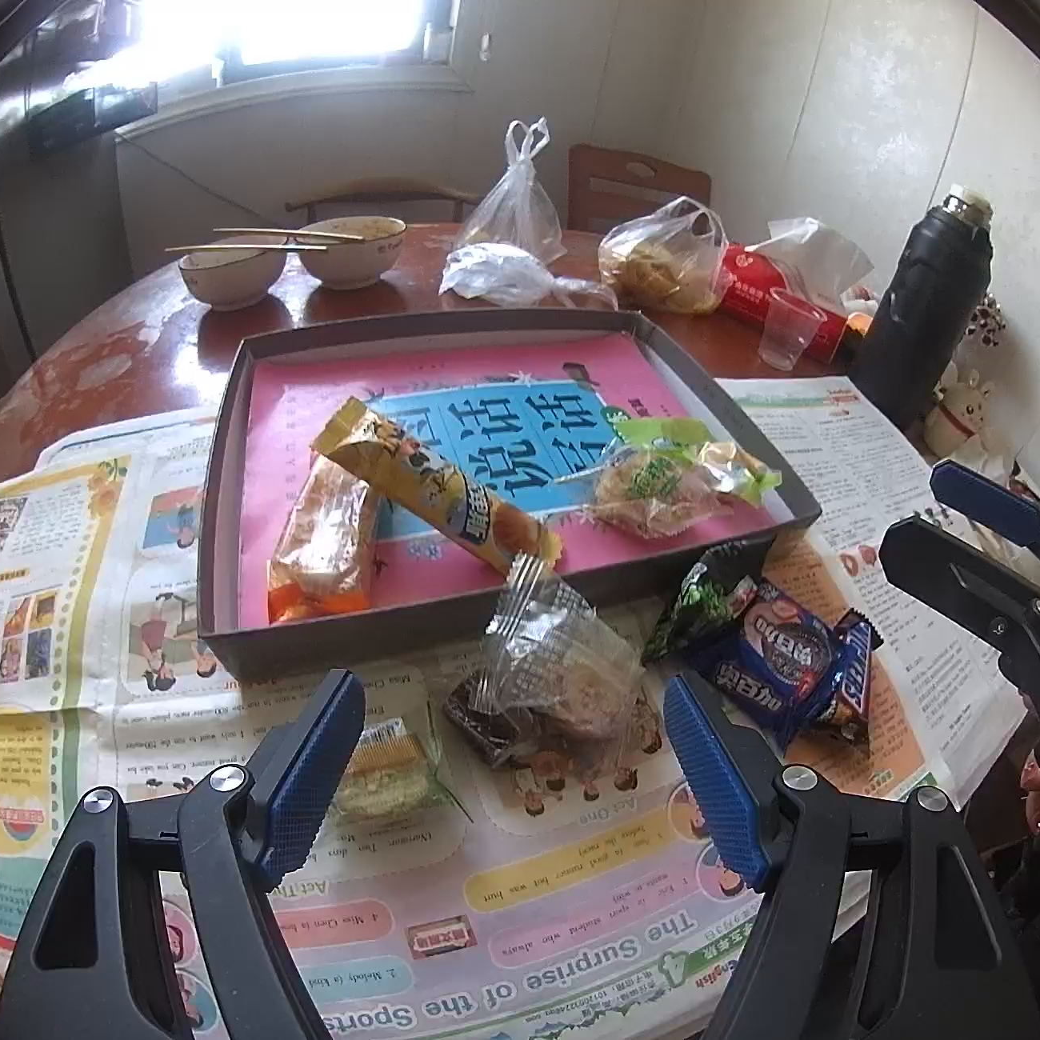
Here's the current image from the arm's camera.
Query: Looking at the long yellow packet @ (370, 446), how wide is it in cm?
Result: 2.6
Query: So how long's the long yellow packet @ (370, 446) in cm?
Result: 11.5
Query: In this picture, how far from the camera is the shallow grey box @ (393, 630) in cm?
Result: 17.7
